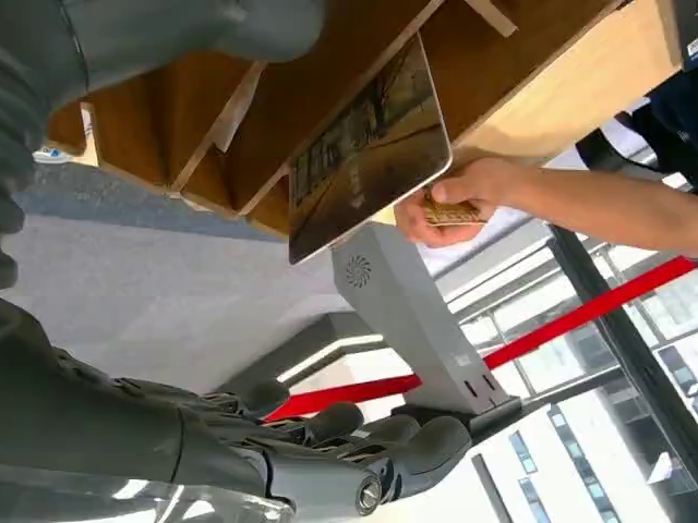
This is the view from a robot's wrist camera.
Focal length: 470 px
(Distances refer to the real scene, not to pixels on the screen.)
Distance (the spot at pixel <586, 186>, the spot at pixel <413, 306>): 0.81 m
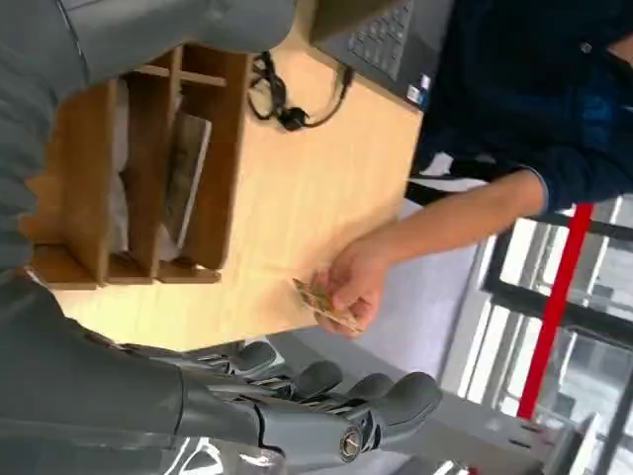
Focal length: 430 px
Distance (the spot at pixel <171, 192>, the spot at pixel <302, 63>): 0.24 m
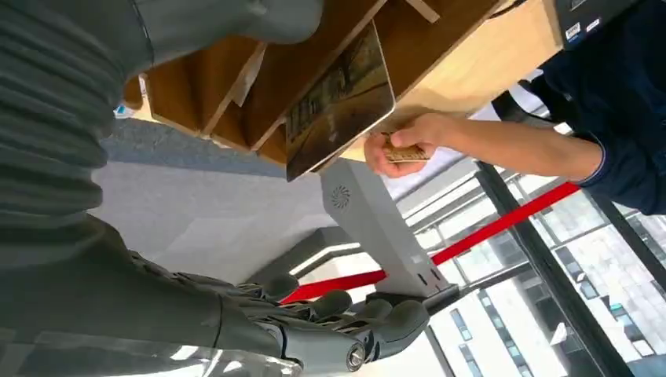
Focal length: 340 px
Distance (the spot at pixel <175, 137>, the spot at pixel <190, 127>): 1.47 m
